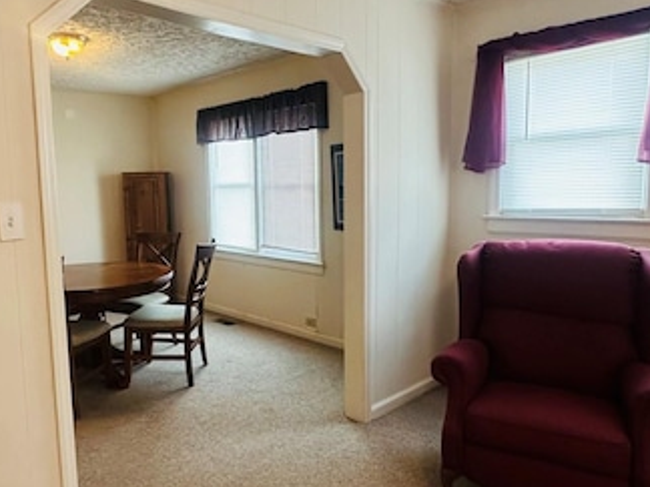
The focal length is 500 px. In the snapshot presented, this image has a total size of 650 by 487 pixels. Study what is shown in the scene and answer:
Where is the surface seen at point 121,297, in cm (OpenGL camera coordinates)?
(-129, -34, -294)

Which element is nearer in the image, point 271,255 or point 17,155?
point 17,155

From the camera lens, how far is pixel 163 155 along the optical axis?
18.4ft

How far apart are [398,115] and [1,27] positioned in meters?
2.17

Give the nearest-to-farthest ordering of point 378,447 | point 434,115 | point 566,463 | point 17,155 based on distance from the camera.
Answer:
1. point 17,155
2. point 566,463
3. point 378,447
4. point 434,115

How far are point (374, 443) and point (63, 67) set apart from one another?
3.82m

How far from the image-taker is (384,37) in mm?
2893

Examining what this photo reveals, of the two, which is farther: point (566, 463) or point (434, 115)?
point (434, 115)

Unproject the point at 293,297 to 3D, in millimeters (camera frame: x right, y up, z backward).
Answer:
(-341, -501, -4646)

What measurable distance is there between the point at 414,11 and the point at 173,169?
3.39 m

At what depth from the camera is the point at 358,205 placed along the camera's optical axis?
289 cm

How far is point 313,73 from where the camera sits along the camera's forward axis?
13.8ft

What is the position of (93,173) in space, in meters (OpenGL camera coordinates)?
(-2.58, 0.77, -5.12)

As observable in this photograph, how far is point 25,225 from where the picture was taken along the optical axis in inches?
59.6

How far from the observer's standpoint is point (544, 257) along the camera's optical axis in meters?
2.57

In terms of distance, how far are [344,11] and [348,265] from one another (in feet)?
4.53

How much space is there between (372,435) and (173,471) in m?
1.10

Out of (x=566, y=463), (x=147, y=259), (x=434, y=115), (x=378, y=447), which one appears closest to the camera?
(x=566, y=463)

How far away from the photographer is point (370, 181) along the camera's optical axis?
2.89m

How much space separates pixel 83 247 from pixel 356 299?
3.53 m

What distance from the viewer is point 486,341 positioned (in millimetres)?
2555

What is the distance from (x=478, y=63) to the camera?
3290mm

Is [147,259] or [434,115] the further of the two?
[147,259]
